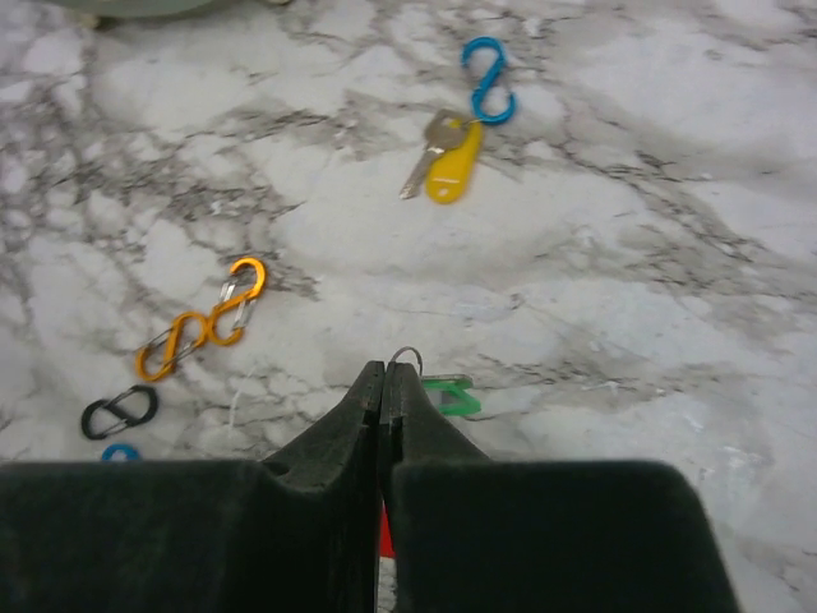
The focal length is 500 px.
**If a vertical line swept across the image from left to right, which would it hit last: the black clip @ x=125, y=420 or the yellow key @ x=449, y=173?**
the yellow key

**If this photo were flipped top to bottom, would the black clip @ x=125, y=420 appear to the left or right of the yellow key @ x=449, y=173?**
left

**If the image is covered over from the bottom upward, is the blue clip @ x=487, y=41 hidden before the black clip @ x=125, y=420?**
no

